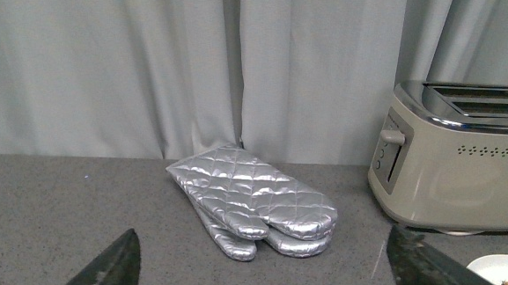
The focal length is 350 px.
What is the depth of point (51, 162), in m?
0.668
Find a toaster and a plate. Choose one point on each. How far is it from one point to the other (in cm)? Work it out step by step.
Toaster: at (438, 173), depth ≈ 46.3 cm
Plate: at (491, 267), depth ≈ 45.7 cm
Offset in the image plane ≈ 14.0 cm
Depth offset = 46.3 − 45.7 = 0.6 cm
Total distance = √(offset in the image plane² + depth offset²) = √(14.0² + 0.6²) = 14.0 cm
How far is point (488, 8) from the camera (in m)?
0.544
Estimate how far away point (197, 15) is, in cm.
52.9
